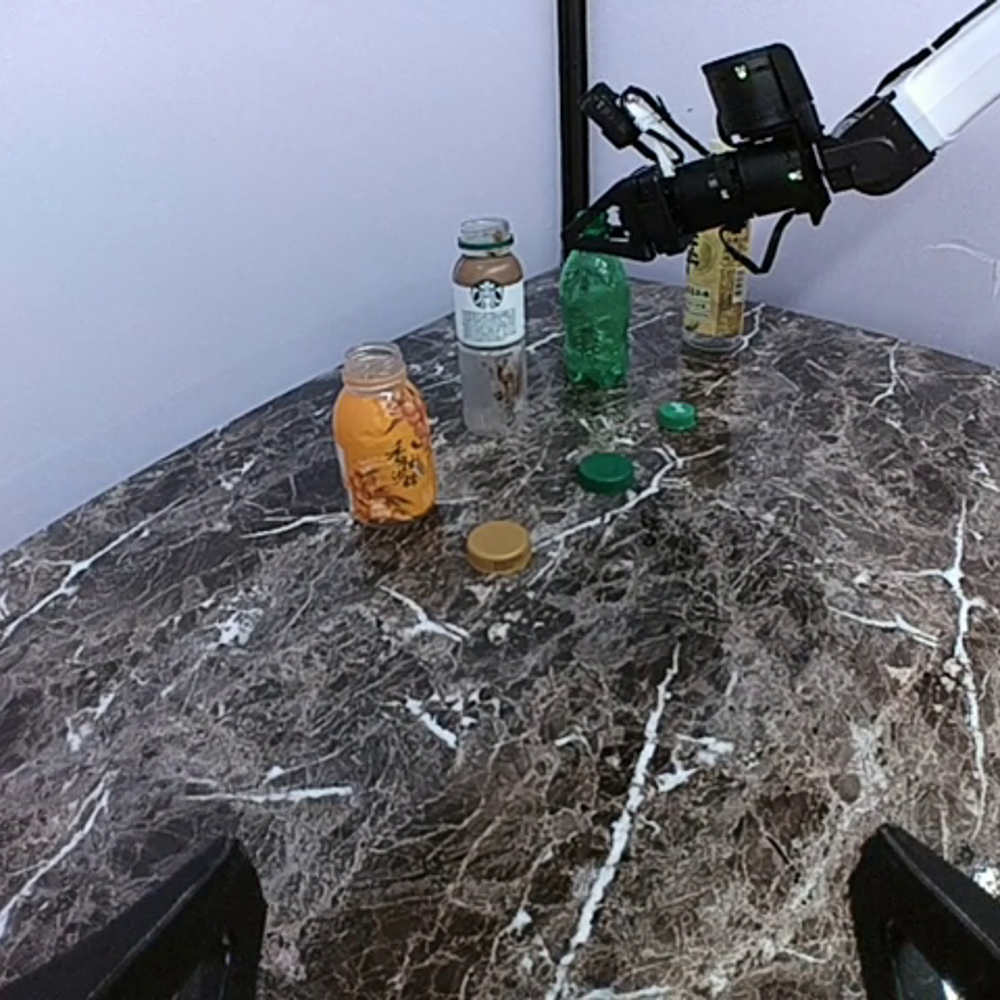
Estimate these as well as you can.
Operator: Of the two ends of the x-interval covering the dark green cap at (605, 473) and the bottle at (382, 428), which, left or right, is set by the dark green cap at (605, 473)?
[A] right
[B] left
Robot: A
Operator: Which direction should a lid resting on the bottle at (382, 428) be shifted in the image to cover the dark green cap at (605, 473) instead, right or left?
[A] right
[B] left
Robot: A
